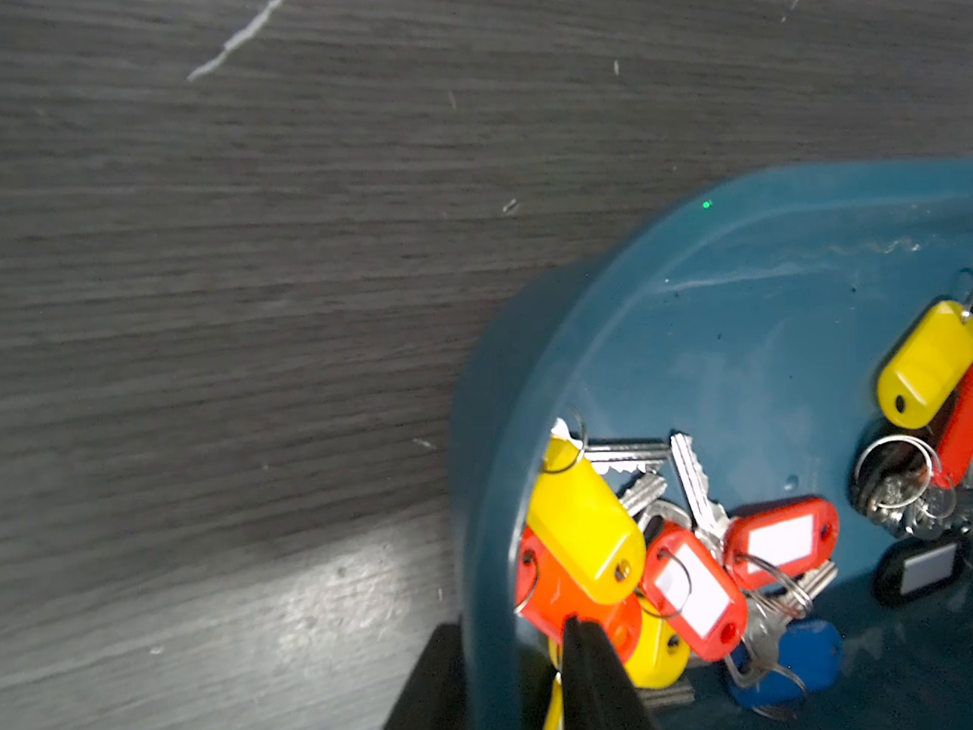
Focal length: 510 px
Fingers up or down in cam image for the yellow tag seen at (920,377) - up
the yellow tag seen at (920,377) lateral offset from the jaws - right: 128 millimeters
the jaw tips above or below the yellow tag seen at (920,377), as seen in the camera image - below
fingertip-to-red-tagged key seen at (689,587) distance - 59 millimeters
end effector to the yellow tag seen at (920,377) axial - 75 millimeters
